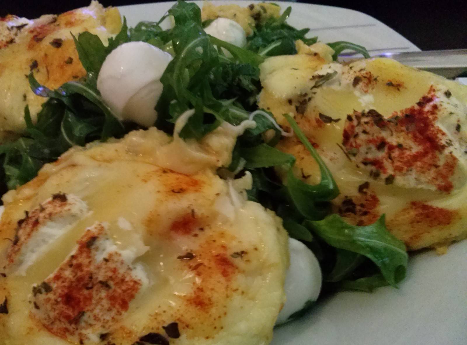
Question: Tell me how far it is between the arugula leaf at [307, 190] and the small white cheese ball at [300, 279]. (Unit: meters)
Answer: Approximately 0.029 m

Question: Let me know the depth of the serrated green leaf at [365, 244]. (Unit: meters)
Answer: Approximately 0.189 m

Question: How far does the serrated green leaf at [365, 244] sit from the point at [312, 269] (meters)?
Answer: Approximately 0.019 m

Question: From this vantage point, how far off is the small white cheese ball at [300, 279] (meters)?
Answer: Approximately 0.189 m

Question: Find the distance between the arugula leaf at [307, 190] and the camera. (Unit: meters)
Answer: Approximately 0.196 m

Question: Length of the straight line joining the point at [35, 48] and the point at [355, 178] (meters)?
Answer: Approximately 0.144 m

Question: What's the z-distance of the point at [312, 269] from the camera (meters)?
Answer: Approximately 0.193 m

Question: Is the point at [355, 178] less than 0.1 m away from where the picture was taken?
Answer: No

